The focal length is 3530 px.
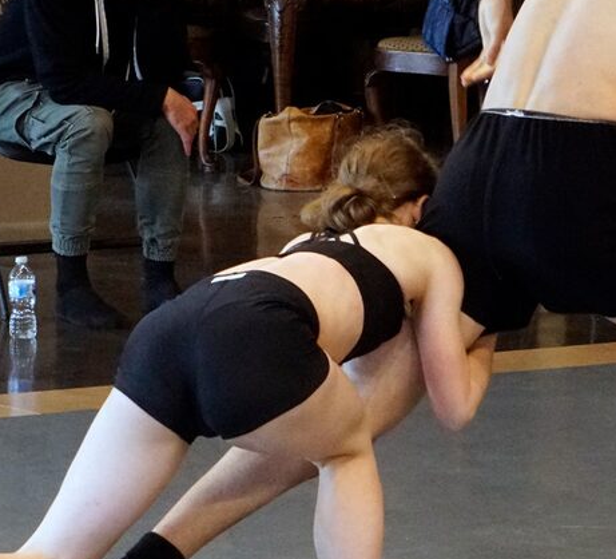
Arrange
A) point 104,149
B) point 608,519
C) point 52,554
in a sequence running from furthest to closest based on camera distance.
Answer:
point 104,149 > point 608,519 > point 52,554

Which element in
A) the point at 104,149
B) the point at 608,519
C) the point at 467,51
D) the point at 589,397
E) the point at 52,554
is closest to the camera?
the point at 52,554

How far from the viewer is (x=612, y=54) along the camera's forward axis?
4.67 m

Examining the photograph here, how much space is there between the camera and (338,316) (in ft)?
14.7

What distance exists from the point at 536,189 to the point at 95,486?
0.75m

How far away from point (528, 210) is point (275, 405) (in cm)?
58

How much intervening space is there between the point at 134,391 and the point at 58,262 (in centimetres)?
456

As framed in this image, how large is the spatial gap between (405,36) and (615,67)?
31.7 feet

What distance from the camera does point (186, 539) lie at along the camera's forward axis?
468 centimetres

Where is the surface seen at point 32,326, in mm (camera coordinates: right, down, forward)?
(-676, 116, 8659)

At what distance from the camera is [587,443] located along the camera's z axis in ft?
22.5

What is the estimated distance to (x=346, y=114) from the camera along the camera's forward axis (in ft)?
43.2

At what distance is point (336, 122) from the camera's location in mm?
12991

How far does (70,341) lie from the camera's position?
842 cm

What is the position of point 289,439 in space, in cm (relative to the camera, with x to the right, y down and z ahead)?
(-2, 20, 435)

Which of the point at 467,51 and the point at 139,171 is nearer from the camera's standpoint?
the point at 139,171

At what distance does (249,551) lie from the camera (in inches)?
222

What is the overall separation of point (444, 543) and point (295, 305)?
146 cm

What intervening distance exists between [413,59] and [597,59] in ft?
26.7

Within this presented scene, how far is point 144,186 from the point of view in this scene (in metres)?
9.18

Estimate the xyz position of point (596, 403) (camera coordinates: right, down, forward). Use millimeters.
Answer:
(609, 261, 7433)
